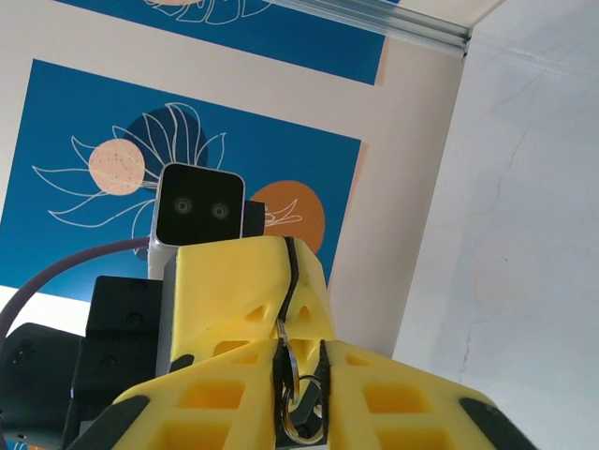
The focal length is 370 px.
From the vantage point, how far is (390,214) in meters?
0.72

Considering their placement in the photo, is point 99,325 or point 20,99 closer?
point 99,325

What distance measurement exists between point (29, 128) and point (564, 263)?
0.82 m

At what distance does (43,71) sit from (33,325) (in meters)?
0.64

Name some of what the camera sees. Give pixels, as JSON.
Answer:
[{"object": "padlock", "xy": [299, 409]}]

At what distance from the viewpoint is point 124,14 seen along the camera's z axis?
25.81 inches

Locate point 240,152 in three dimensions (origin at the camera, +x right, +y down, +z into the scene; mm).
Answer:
(-108, -136, 688)

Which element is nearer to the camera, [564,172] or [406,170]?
[564,172]

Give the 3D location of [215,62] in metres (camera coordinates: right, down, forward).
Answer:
(-0.151, -0.300, 0.676)

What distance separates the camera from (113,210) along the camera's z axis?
671mm

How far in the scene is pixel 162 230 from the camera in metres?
0.17

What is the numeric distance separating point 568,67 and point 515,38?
140mm

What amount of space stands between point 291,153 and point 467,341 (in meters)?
0.43

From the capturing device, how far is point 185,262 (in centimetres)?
10.4

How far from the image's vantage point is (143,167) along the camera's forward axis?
0.67m

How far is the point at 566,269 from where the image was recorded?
13.24 inches

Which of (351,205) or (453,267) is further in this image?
(351,205)

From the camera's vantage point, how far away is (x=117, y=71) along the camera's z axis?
2.165ft
